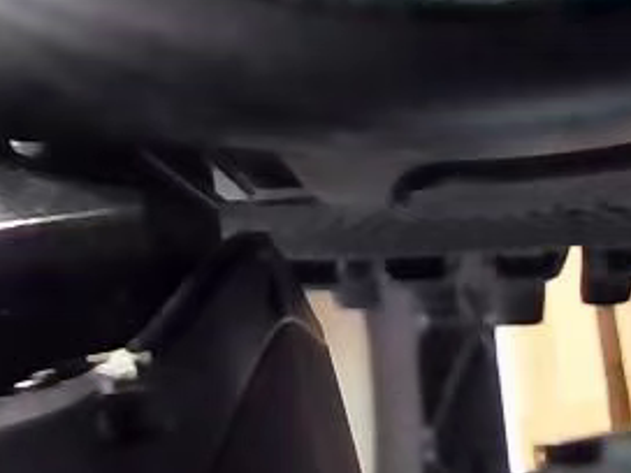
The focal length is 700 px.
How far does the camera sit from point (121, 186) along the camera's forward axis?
6.5cm

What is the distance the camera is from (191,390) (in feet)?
0.190

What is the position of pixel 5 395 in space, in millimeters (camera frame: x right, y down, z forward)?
(-23, 12, 54)

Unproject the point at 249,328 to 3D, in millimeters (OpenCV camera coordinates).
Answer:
(-6, 9, 65)

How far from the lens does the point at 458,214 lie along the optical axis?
7.9 centimetres

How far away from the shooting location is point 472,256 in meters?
0.105

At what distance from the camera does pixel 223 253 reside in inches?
2.73

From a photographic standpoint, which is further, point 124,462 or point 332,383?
point 332,383

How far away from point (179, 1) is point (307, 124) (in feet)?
0.040

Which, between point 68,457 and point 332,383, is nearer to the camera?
point 68,457

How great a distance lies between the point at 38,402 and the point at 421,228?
4.9cm

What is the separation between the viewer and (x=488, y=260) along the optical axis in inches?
4.22

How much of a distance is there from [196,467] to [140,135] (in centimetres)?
2.7

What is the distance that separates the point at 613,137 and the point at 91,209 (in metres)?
0.044

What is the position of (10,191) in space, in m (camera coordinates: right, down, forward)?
(-0.026, -0.003, 0.066)

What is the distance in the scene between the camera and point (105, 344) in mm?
67

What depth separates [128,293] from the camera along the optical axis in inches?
2.57

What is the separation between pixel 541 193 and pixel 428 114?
0.022 meters

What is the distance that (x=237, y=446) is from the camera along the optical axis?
0.060 meters
